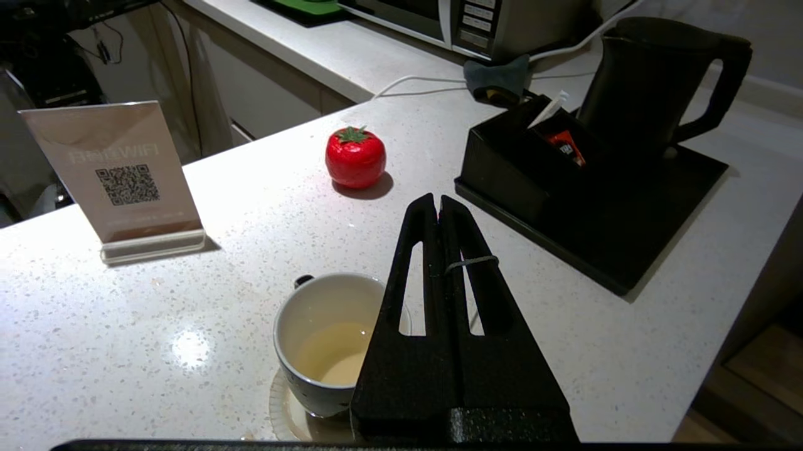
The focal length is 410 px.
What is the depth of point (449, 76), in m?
0.80
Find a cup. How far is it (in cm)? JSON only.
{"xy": [327, 315], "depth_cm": 30.7}
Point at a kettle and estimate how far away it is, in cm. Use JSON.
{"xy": [659, 51], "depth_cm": 45.9}
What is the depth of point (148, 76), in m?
1.51
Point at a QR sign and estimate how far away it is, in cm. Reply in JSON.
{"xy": [127, 180], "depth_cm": 38.6}
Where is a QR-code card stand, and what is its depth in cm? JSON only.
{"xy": [107, 146], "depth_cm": 36.0}
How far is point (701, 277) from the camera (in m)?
0.45
